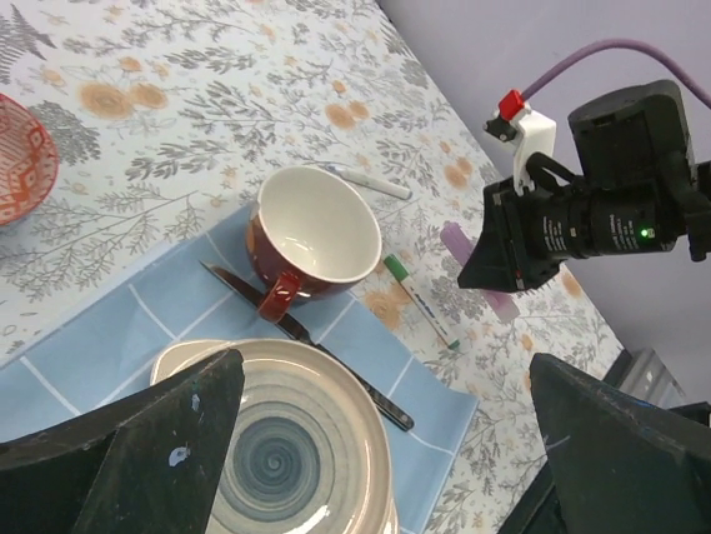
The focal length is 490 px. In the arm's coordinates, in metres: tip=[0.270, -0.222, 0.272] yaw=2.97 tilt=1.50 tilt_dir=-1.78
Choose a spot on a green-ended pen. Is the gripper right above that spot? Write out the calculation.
Green-ended pen: pixel (419, 300)
Where the gripper would land: (179, 510)
Error right in the image ≈ 0.189 m
Error up in the image ≈ 0.236 m
Image right, in the arm's axes = (cos(yaw), sin(yaw)) = (cos(2.97), sin(2.97)) = (-0.985, 0.171)
Image up, in the arm's axes = (-sin(yaw), cos(yaw)) = (-0.171, -0.985)
Move = error right * image right + error up * image up = 0.189 * (-0.985, 0.171) + 0.236 * (-0.171, -0.985) = (-0.227, -0.200) m
New position = tip + move = (0.270, -0.222) + (-0.227, -0.200) = (0.043, -0.422) m
Length of the move = sqrt((-0.227)^2 + (-0.200)^2) = 0.303 m
Lined up (within 0.02 m)? 0.303 >= 0.02, so no
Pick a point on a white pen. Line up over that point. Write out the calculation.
White pen: pixel (369, 184)
Where the gripper would land: (179, 510)
Error right in the image ≈ 0.118 m
Error up in the image ≈ 0.370 m
Image right, in the arm's axes = (cos(yaw), sin(yaw)) = (cos(2.97), sin(2.97)) = (-0.985, 0.171)
Image up, in the arm's axes = (-sin(yaw), cos(yaw)) = (-0.171, -0.985)
Move = error right * image right + error up * image up = 0.118 * (-0.985, 0.171) + 0.370 * (-0.171, -0.985) = (-0.179, -0.344) m
New position = tip + move = (0.270, -0.222) + (-0.179, -0.344) = (0.091, -0.566) m
Length of the move = sqrt((-0.179)^2 + (-0.344)^2) = 0.388 m
Lined up to begin with (within 0.02 m)? 0.388 >= 0.02, so no
